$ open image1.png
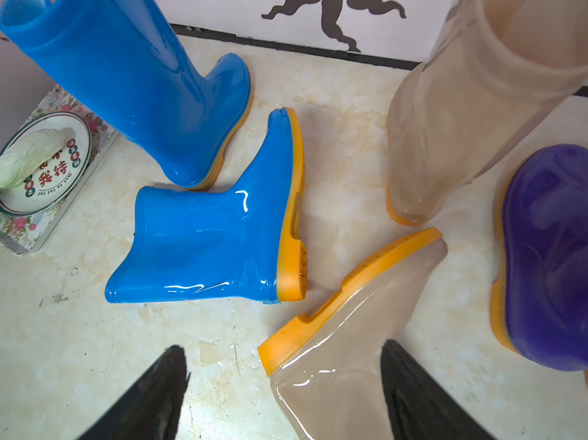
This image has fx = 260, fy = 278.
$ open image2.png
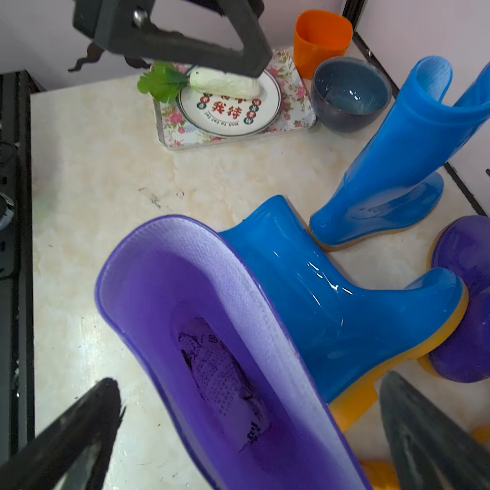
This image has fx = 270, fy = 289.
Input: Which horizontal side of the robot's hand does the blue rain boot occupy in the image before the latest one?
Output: Left
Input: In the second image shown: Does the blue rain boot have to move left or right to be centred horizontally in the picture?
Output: Left
